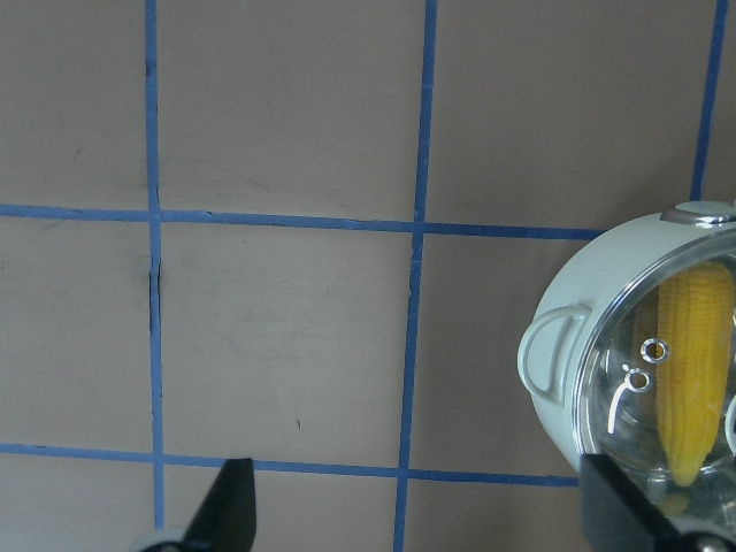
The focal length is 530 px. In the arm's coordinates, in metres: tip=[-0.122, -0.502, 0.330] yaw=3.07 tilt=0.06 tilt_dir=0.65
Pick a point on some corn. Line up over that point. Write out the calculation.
Corn: pixel (696, 298)
Spot straight below the gripper: (400, 289)
Gap right in the picture: about 0.213 m
Gap up in the picture: about 0.008 m
Picture right, in the arm's axes = (cos(yaw), sin(yaw)) = (cos(3.07), sin(3.07)) = (-0.997, 0.072)
Picture up, in the arm's axes = (-sin(yaw), cos(yaw)) = (-0.072, -0.997)
Move = gap right * picture right + gap up * picture up = 0.213 * (-0.997, 0.072) + 0.008 * (-0.072, -0.997) = (-0.213, 0.007) m
New position = tip + move = (-0.122, -0.502) + (-0.213, 0.007) = (-0.335, -0.495) m
Distance to move = sqrt((-0.213)^2 + 0.007^2) = 0.213 m
Already lined up (within 0.02 m)? 0.213 >= 0.02, so no
